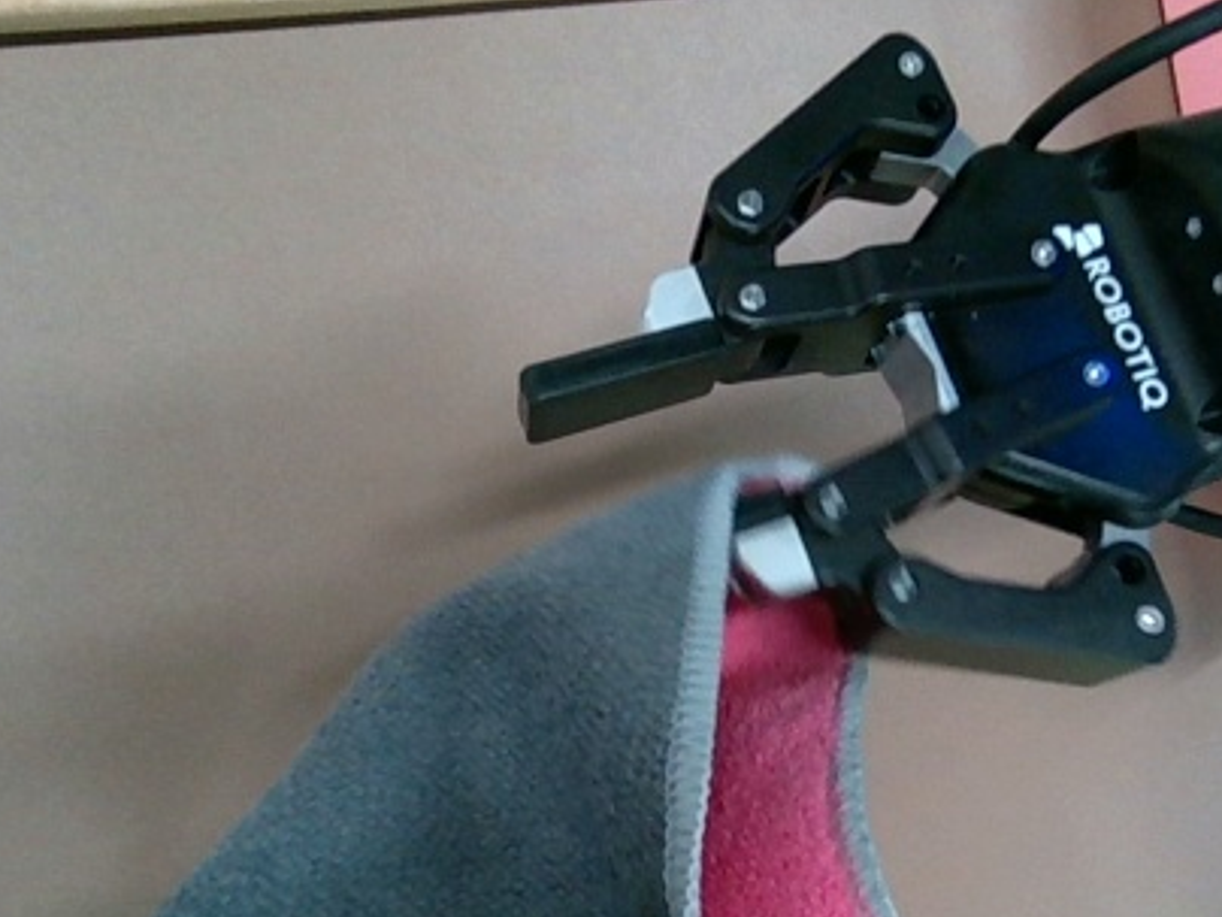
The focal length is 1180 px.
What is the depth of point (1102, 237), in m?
0.23
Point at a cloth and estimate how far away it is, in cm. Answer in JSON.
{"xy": [545, 857], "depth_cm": 17.5}
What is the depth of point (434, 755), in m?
0.19
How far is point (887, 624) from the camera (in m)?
0.20
